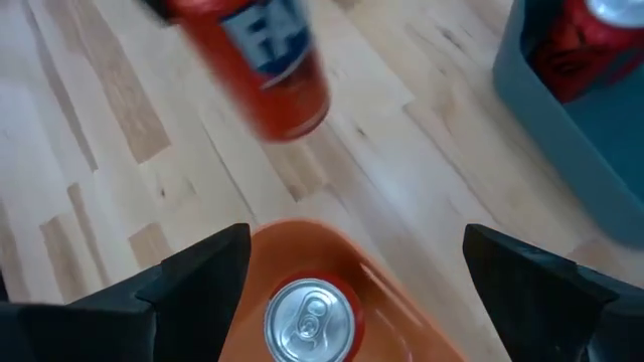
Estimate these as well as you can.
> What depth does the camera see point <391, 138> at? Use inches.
14.1
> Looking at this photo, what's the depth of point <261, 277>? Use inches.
11.4
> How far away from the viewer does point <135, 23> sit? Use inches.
17.7
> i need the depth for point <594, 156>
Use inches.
10.1
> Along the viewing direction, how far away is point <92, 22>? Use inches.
18.2
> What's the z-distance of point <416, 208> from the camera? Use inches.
13.1
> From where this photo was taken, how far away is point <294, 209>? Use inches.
13.7
